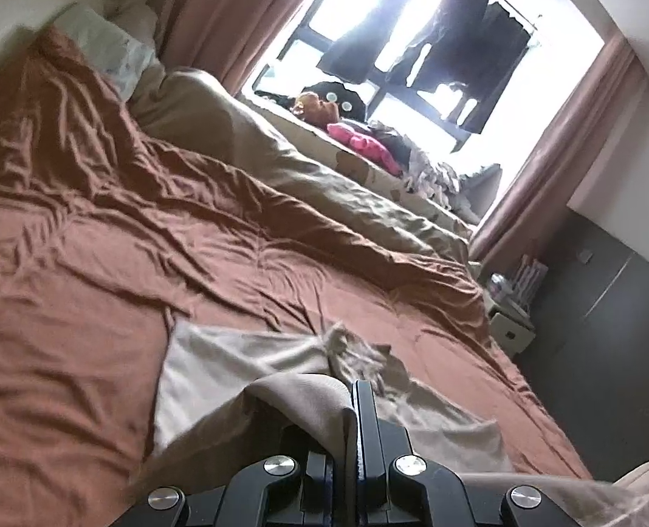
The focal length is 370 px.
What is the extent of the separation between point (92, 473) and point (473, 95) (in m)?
2.501

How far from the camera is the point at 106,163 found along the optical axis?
71.8 centimetres

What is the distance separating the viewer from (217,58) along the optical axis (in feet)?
4.659

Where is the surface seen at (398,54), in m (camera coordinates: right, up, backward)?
(0.469, 1.378, -2.161)

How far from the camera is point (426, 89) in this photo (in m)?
2.090

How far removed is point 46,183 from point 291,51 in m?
2.010

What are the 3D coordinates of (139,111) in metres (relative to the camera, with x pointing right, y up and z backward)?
(-0.561, 0.471, -0.979)

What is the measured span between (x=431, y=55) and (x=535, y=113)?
78.5 cm

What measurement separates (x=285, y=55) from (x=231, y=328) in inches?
84.61

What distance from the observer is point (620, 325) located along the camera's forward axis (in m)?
1.436

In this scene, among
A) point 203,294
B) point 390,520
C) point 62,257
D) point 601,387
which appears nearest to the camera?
point 390,520

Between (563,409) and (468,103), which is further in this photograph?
(468,103)

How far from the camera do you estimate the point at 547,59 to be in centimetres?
208.5

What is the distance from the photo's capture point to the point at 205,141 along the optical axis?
3.508ft

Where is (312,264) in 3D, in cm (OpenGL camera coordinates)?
(-3.0, -0.2, -93.9)

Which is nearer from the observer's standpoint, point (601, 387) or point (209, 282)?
point (209, 282)

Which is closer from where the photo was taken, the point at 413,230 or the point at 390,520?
the point at 390,520

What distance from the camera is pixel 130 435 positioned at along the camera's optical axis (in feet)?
1.031

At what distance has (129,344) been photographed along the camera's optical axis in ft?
1.376

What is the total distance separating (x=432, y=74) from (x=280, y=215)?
1.646 metres

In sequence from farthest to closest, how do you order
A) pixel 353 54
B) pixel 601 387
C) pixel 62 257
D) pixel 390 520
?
pixel 353 54 → pixel 601 387 → pixel 62 257 → pixel 390 520

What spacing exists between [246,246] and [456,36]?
1.968 metres

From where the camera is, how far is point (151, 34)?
116.8 cm
